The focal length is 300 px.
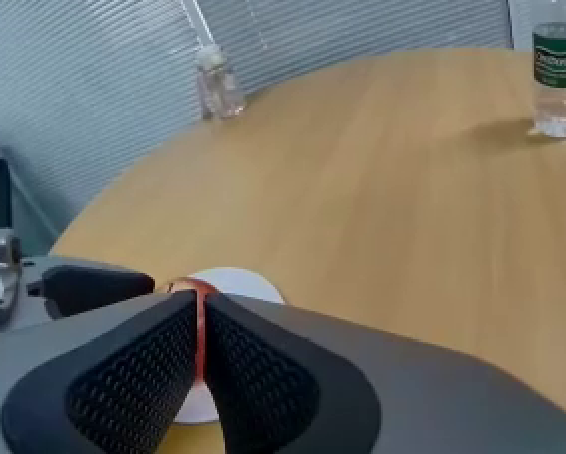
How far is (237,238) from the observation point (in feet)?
1.21

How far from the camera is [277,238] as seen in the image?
34.9 centimetres

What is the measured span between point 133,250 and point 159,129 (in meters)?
0.67

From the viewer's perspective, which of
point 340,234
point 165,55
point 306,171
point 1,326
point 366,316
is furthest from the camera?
point 165,55

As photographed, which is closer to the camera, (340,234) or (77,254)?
(340,234)

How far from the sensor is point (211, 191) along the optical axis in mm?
466

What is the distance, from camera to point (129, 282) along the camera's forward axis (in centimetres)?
23.3

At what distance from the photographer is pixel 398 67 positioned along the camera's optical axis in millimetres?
604

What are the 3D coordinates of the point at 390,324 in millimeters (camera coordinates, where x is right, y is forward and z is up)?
(83, 243, -76)

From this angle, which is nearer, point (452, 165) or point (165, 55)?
point (452, 165)

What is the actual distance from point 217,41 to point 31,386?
3.080 feet

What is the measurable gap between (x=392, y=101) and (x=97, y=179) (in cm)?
106.0

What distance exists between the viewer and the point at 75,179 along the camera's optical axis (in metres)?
1.02

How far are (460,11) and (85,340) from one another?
47.49 inches

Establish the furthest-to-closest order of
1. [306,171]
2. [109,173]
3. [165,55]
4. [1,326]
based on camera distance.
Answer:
[109,173] → [165,55] → [306,171] → [1,326]

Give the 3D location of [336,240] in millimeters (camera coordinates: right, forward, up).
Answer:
(54, 323, -14)

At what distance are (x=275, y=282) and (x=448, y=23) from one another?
102.6 centimetres

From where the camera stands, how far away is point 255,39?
784 millimetres

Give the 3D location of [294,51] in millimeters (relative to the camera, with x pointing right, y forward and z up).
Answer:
(55, 822, 517)

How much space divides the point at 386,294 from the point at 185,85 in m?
0.86

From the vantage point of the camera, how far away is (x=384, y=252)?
11.57 inches

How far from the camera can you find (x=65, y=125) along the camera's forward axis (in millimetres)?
864

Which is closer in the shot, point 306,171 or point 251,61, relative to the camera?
point 306,171
